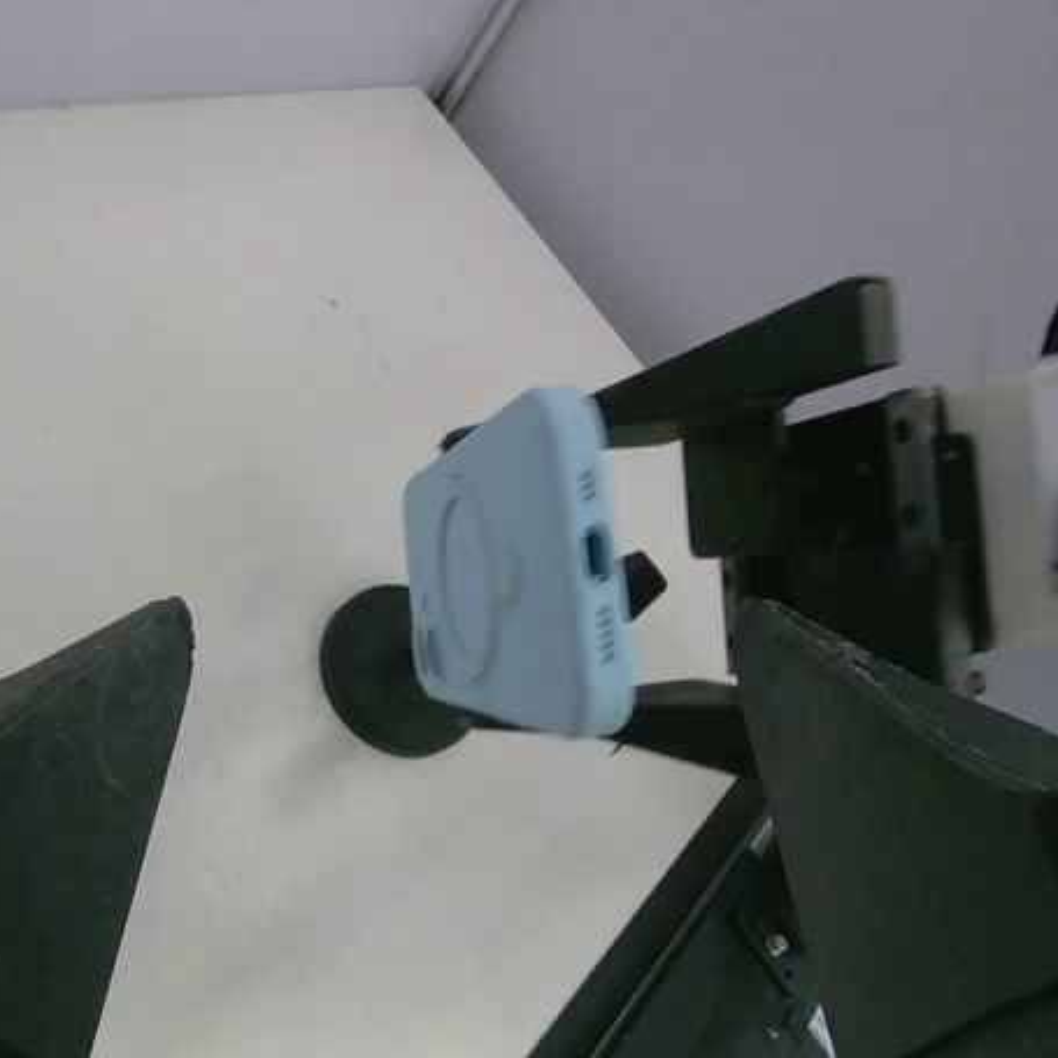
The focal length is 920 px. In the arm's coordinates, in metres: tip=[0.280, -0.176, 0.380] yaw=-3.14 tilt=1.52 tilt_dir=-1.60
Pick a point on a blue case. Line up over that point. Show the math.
Blue case: at (515, 559)
Spot straight below the gripper: (37, 964)
Offset right in the picture: about 0.031 m
Offset up in the picture: about 0.038 m
Picture right, in the arm's axes = (cos(yaw), sin(yaw)) = (cos(-3.14), sin(-3.14)) = (-1.000, -0.002)
Picture up, in the arm's axes = (-sin(yaw), cos(yaw)) = (0.002, -1.000)
Move = offset right * picture right + offset up * picture up = 0.031 * (-1.000, -0.002) + 0.038 * (0.002, -1.000) = (-0.031, -0.038) m
Goal = tip + move = (0.280, -0.176) + (-0.031, -0.038) = (0.249, -0.214) m
Distance to move = sqrt((-0.031)^2 + (-0.038)^2) = 0.049 m
Already lined up (within 0.02 m)? 0.049 >= 0.02, so no
